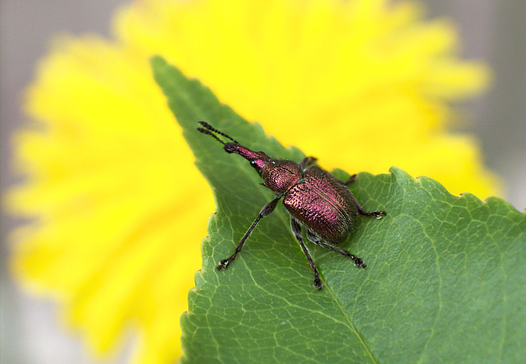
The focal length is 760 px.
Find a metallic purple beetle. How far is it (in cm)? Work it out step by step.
Location: (301, 200)
Edge pixels: (200, 123), (364, 265)
Apparent size = √((364 - 200)² + (265 - 123)²) = 217 px
Real size ≈ 1.0 cm
Distance from the camera = focal length × real size / apparent size = 760 × 1.0 / 217 = 3.5 cm
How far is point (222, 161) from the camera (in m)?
0.032
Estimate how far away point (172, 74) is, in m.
0.032
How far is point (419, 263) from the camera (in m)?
0.026
